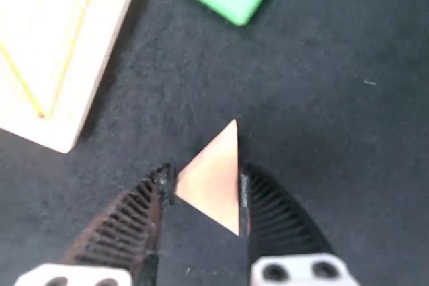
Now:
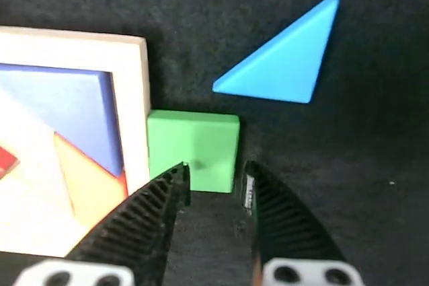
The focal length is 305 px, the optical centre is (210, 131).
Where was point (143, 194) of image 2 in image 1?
on the gripper
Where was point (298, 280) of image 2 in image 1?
on the gripper
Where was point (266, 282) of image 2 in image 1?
on the gripper
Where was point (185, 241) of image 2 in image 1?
[104, 129]
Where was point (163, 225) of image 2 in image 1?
on the gripper
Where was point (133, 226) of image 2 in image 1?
on the gripper
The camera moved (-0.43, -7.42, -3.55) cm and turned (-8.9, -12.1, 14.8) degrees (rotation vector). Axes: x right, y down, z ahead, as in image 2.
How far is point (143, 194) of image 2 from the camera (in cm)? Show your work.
Match in image 1: it moves with the camera, so can't triangulate
Depth by eye ~ 10.8 cm
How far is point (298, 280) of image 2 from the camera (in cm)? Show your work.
Match in image 1: it moves with the camera, so can't triangulate
Depth by eye ~ 7.5 cm
